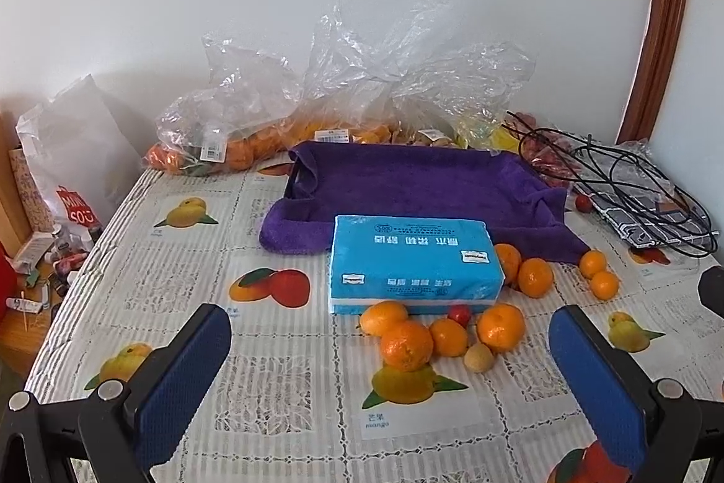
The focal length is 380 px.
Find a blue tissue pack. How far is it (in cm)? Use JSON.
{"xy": [414, 265], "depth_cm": 32.7}
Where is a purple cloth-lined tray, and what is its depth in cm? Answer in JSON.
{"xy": [423, 187], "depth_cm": 54.3}
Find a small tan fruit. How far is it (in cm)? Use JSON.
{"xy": [480, 356], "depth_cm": 29.5}
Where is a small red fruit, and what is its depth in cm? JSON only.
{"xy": [460, 314], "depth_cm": 33.0}
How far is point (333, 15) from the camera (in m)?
0.421
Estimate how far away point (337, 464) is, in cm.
22.1
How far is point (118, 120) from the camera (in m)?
0.599
